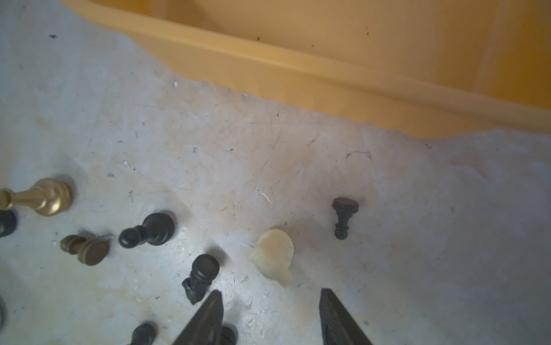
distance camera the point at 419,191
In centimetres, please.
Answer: 13 centimeters
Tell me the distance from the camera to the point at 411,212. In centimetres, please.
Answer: 13 centimeters
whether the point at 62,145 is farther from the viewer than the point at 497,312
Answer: yes
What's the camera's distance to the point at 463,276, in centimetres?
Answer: 12 centimeters
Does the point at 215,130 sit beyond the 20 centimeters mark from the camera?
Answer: no
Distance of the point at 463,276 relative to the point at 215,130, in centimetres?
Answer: 19 centimeters
